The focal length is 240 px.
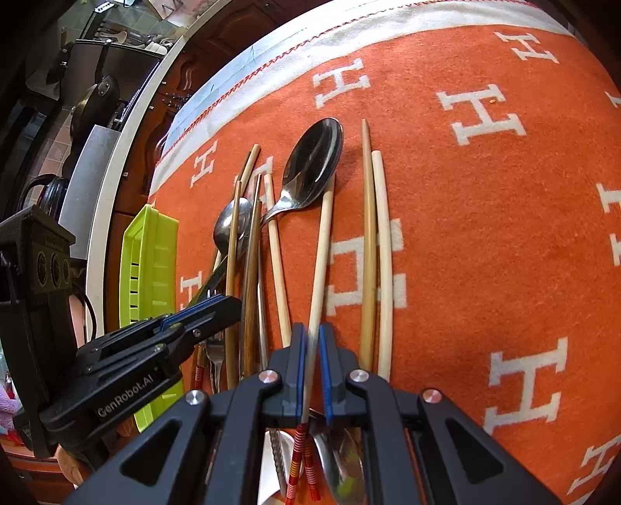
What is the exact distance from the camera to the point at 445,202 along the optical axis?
100mm

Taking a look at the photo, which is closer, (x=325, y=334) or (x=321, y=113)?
(x=325, y=334)

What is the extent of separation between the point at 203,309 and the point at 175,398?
15.5 cm

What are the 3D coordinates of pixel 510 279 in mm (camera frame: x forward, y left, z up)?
(80, -91, -5)

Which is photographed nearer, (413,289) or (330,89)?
(413,289)

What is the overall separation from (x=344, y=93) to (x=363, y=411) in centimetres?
19.0

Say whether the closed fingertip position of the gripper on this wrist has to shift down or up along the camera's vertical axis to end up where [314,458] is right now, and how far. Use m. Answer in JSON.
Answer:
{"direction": "down", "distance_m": 0.086}

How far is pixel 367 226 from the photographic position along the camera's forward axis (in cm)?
11.8

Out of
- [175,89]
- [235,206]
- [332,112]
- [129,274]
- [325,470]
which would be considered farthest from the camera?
[175,89]

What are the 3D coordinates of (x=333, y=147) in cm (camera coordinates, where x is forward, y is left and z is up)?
(11.8, -1.2, 6.6)

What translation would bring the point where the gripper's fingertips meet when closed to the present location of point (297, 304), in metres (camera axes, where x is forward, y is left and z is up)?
(0.012, 0.009, 0.015)

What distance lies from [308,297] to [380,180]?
0.253 feet

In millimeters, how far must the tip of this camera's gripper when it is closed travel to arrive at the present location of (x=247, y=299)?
50

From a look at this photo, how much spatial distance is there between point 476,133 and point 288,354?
0.15 metres

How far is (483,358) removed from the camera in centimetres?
8.2

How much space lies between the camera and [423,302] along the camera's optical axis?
0.10m

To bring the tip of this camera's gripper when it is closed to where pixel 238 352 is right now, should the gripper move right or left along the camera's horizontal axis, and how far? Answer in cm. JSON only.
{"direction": "left", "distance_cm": 5.2}

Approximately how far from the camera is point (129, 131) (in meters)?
0.37

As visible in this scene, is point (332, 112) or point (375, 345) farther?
point (332, 112)

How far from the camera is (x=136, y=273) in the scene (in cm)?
27.7

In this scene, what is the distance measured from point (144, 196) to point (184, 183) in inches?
11.47

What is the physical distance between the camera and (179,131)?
0.33 m

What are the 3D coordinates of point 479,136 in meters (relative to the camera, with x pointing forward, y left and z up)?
(0.089, -0.091, 0.071)

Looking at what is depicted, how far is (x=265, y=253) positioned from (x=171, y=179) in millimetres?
246

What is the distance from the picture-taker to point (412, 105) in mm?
111

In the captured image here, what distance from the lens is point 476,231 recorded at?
0.298ft

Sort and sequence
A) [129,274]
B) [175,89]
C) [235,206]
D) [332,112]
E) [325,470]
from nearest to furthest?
[325,470]
[332,112]
[235,206]
[129,274]
[175,89]
